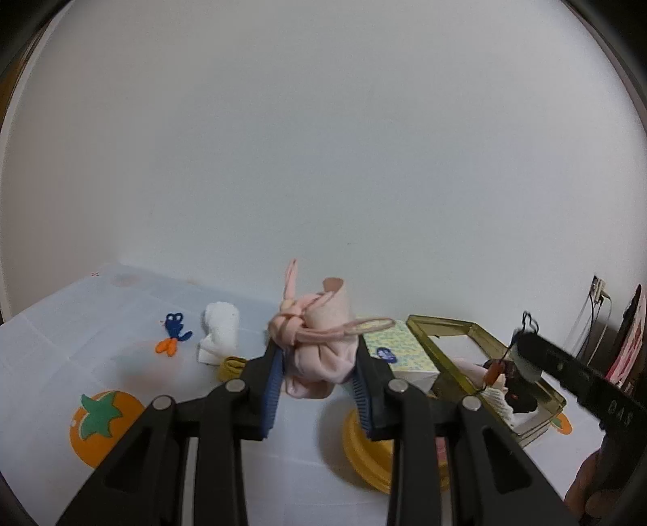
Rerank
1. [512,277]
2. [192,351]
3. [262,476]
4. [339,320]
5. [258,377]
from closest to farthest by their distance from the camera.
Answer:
[258,377]
[339,320]
[262,476]
[192,351]
[512,277]

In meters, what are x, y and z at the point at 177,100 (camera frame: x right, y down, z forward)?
(-0.244, -0.302, 0.296)

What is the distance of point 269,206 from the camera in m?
0.38

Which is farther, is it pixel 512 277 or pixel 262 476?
pixel 512 277

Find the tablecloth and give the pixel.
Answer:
(105,421)

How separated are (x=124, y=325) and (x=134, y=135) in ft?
1.13

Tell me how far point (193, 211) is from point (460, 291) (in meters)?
0.52

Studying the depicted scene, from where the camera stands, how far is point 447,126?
0.33 meters

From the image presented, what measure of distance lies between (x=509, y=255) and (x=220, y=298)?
0.58 m

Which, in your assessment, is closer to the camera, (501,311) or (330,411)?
(330,411)

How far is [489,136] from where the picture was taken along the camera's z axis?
32.7 cm

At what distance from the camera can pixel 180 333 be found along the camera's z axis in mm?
279

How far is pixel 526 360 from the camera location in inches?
4.86

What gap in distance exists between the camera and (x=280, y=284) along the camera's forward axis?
0.42 m

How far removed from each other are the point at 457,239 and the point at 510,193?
0.16 meters

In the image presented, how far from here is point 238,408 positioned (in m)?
0.07

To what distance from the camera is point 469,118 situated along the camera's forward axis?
1.043 feet

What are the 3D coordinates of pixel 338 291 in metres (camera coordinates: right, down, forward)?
(0.009, 0.007, 0.118)
